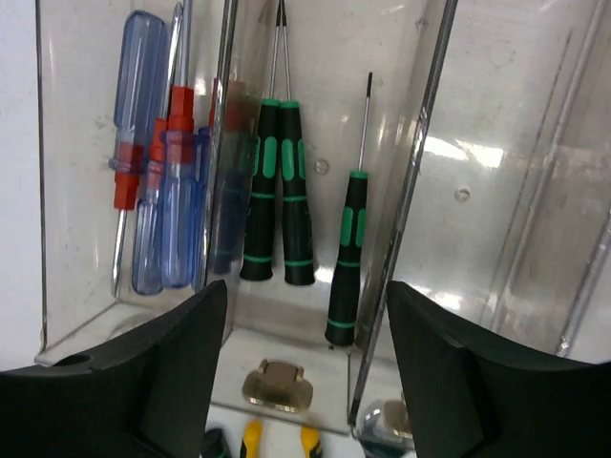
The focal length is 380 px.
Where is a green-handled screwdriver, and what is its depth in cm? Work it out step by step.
Position in the image: (347, 276)
Edges: (338, 345), (371, 73)
Apparent span = sqrt((371 - 338)**2 + (345 - 73)**2) = 274 px
Real span ~ 15.1 cm
Distance = focal length * real span / apparent span = 380 * 15.1 / 274 = 20.9 cm
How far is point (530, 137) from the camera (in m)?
0.194
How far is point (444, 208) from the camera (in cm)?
20.7
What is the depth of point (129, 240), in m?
0.229
